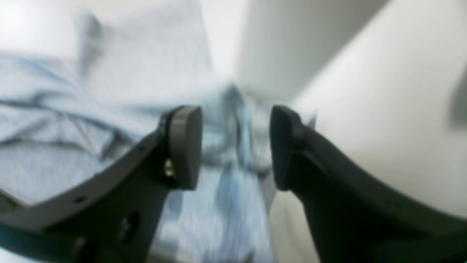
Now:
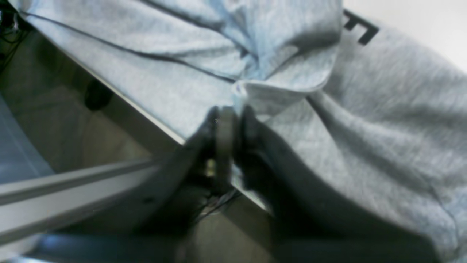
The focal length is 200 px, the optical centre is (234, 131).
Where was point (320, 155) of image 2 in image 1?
hidden
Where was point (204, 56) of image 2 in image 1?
[32, 130]
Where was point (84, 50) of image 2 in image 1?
out of view
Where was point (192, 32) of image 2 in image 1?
[20, 115]
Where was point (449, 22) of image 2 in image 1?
[179, 64]
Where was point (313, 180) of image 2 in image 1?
on the gripper
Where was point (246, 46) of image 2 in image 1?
[59, 115]
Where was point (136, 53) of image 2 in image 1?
out of view
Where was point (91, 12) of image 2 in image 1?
out of view
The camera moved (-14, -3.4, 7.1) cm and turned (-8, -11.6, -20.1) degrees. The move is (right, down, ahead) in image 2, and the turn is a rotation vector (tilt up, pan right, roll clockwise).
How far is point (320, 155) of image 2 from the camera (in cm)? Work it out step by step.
Match in image 1: hidden, so can't triangulate
Depth ~ 14.9 cm
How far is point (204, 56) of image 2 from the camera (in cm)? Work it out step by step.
Match in image 1: (32, 130)
Lens distortion: small
With the camera's turn undone = (32, 130) rotated by (8, 11.6, 20.1) degrees = (110, 50)
Parallax in x = 110 - 204 = -94 px
Pixels from centre = 110 - 234 = -124 px
Depth = (focal length * move right - pixels from centre * move ahead) / parallax = (200 * (-14) - (-124) * 7.1) / (-94) = (-2800 - (-880.4)) / (-94) = -1919.6 / (-94) = 20.4 cm
